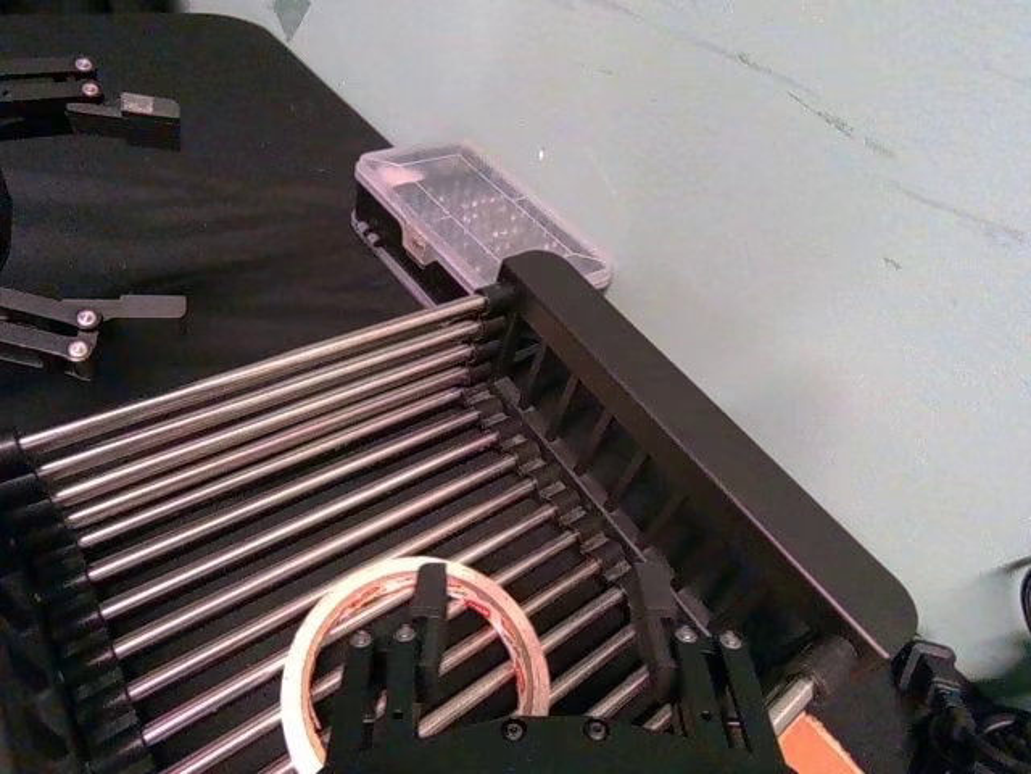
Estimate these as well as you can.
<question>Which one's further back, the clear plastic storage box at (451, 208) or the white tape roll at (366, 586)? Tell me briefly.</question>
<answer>It's the clear plastic storage box.</answer>
